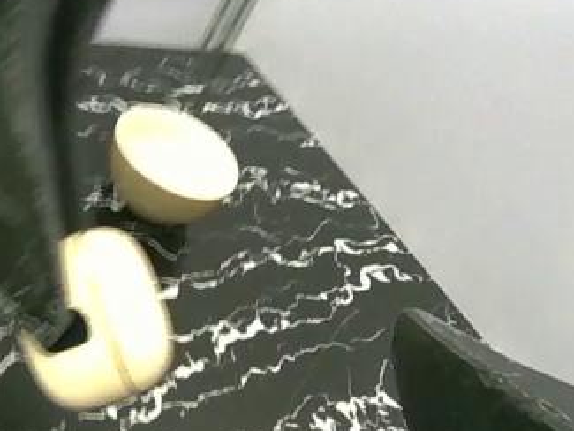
1. How far away does the spot at pixel (536, 200) sit from the point where this was shot?
[1] 277.5 cm
[2] 70.3 cm
[3] 139.6 cm
[2]
2. is the spot at pixel (332, 287) nearer to camera compared to the spot at pixel (317, 4)
[1] Yes
[2] No
[1]
3. Which of these is closer to the viewer: the spot at pixel (541, 62) or the spot at pixel (334, 57)?
[1] the spot at pixel (334, 57)
[2] the spot at pixel (541, 62)
[2]
4. How far does the camera sit from the spot at pixel (53, 27)?
[1] 21.8 cm
[2] 12.1 cm
[3] 39.2 cm
[1]
5. please estimate depth for the spot at pixel (64, 52)
[1] 12.5 cm
[2] 4.0 cm
[3] 7.1 cm
[4] 22.1 cm
[4]
